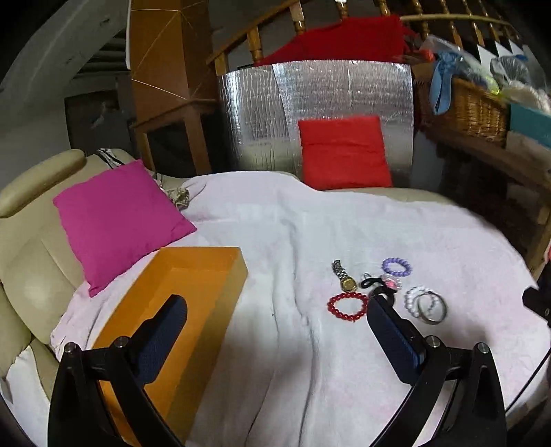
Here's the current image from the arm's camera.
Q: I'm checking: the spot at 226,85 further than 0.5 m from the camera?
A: Yes.
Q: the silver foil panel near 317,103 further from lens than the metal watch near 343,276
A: Yes.
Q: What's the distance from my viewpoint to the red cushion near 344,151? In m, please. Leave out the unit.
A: 0.842
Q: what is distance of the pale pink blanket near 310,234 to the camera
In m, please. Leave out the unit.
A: 0.500
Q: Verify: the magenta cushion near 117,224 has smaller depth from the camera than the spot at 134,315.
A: No.
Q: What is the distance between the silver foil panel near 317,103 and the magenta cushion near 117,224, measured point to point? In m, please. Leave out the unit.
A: 0.985
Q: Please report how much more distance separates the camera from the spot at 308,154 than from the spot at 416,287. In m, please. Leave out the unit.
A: 0.599
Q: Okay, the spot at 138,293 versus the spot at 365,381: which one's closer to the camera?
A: spot at 365,381
